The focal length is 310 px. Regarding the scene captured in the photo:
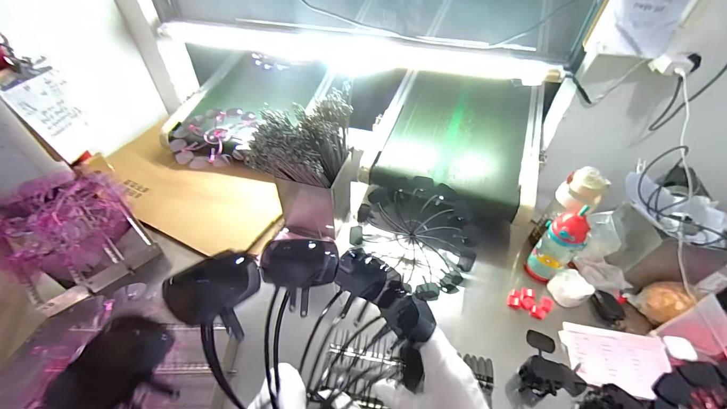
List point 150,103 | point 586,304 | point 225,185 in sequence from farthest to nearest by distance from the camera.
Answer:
point 150,103 > point 225,185 > point 586,304

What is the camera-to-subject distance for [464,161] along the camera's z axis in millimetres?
904

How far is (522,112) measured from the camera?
98.7 cm

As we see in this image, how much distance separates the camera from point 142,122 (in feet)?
3.605

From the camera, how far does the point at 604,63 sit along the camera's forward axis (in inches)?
32.38

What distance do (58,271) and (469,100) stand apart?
130.9 cm

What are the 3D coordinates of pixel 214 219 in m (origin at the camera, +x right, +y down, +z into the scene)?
(-0.488, 0.048, 1.004)

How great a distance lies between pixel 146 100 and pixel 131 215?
53.0 cm

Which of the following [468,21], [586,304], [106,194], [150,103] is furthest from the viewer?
[468,21]

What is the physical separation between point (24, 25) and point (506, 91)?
1.302 metres

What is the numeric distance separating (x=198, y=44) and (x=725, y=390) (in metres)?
1.696

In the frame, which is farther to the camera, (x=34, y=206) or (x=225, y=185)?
(x=225, y=185)

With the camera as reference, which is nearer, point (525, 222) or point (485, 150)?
point (525, 222)

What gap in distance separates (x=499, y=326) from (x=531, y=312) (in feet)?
0.270

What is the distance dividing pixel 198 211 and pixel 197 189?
0.284 feet

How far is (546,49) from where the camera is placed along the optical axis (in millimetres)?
1254

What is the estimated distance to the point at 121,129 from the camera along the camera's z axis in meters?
0.997

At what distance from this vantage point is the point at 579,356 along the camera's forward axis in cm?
64.5

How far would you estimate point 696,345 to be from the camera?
24.77 inches

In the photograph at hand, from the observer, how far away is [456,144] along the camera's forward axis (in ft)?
3.092

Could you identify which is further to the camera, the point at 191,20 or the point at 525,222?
the point at 191,20

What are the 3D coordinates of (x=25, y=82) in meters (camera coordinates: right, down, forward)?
(-0.763, -0.274, 0.691)

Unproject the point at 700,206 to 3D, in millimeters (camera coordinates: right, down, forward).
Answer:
(744, 4, 676)
